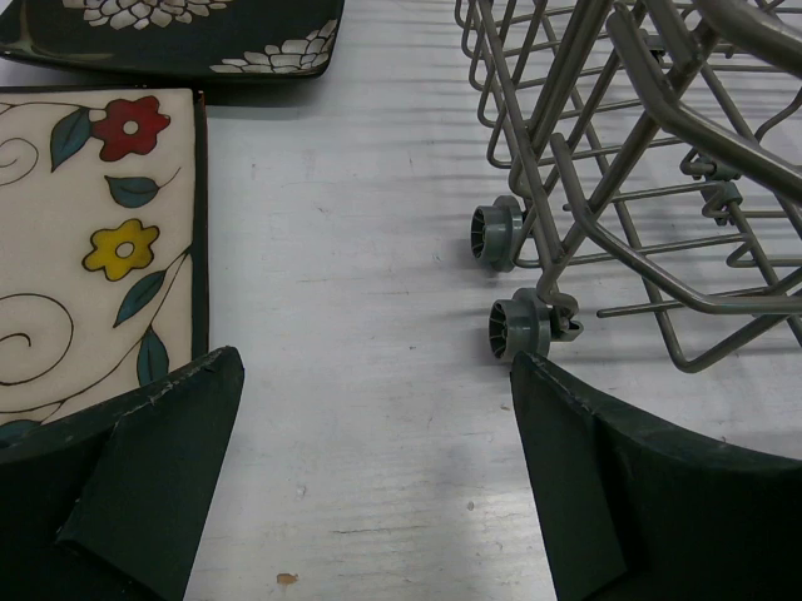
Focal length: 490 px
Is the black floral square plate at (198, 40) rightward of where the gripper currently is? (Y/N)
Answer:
N
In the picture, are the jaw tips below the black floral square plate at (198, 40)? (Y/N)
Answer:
Y
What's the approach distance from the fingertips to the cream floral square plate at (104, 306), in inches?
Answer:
1.9 inches
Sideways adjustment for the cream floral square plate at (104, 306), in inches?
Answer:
Left: 4.6 inches
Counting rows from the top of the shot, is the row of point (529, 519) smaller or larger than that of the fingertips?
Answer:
Larger
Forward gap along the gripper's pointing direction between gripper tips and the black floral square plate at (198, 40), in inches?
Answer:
9.6 inches
